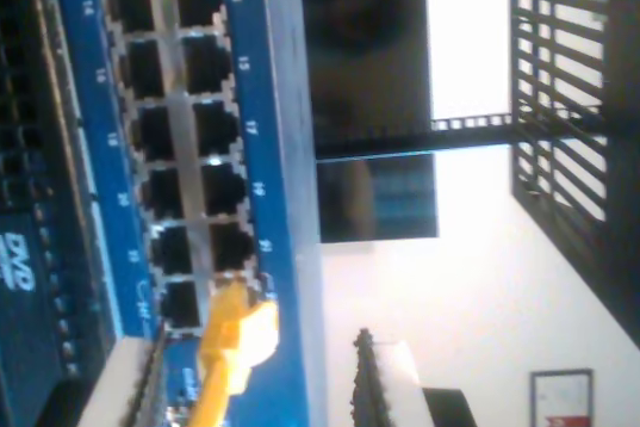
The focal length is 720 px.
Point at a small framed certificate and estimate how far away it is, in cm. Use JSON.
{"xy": [561, 394], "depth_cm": 358.9}
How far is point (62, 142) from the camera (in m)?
0.154
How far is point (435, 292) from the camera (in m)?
3.092
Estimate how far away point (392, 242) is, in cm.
304.5
